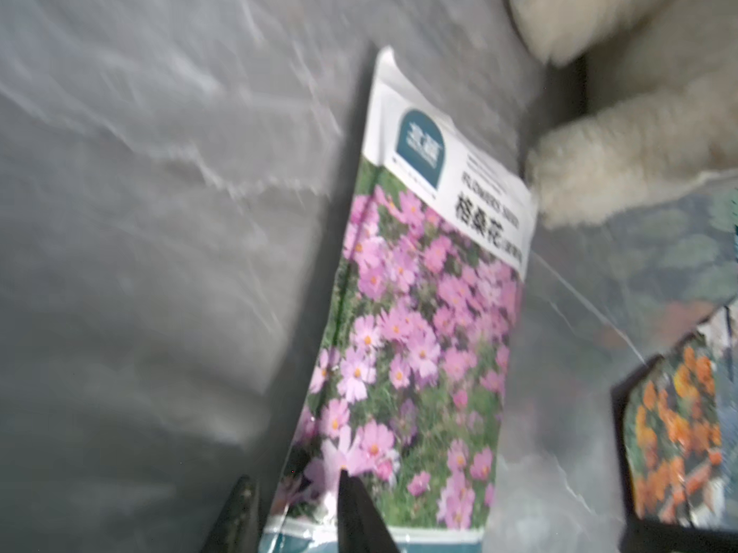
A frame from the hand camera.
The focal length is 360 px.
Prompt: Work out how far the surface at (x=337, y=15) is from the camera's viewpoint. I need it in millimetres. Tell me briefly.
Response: The depth of the surface at (x=337, y=15) is 129 mm.

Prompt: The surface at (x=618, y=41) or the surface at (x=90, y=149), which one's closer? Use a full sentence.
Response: Between the surface at (x=90, y=149) and the surface at (x=618, y=41), the one closer to the camera is the surface at (x=90, y=149).

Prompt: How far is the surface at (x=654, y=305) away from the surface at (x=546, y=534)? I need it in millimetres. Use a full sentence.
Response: The Euclidean distance from the surface at (x=654, y=305) to the surface at (x=546, y=534) measures 223 mm.

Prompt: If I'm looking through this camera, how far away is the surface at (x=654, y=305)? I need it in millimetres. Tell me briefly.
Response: The surface at (x=654, y=305) is at a depth of 341 mm.

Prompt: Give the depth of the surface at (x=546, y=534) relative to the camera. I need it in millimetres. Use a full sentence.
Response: The camera sees the surface at (x=546, y=534) at a depth of 200 mm.

